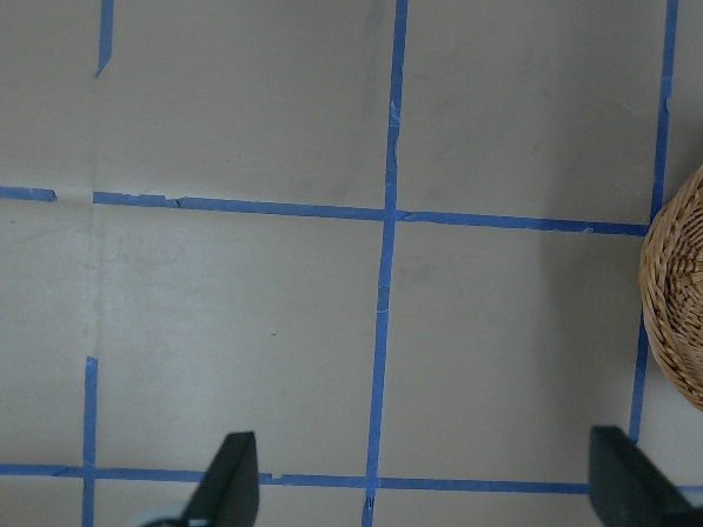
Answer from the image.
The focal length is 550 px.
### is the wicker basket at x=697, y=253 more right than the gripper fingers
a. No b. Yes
b.

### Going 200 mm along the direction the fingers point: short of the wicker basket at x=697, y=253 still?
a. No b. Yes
b.

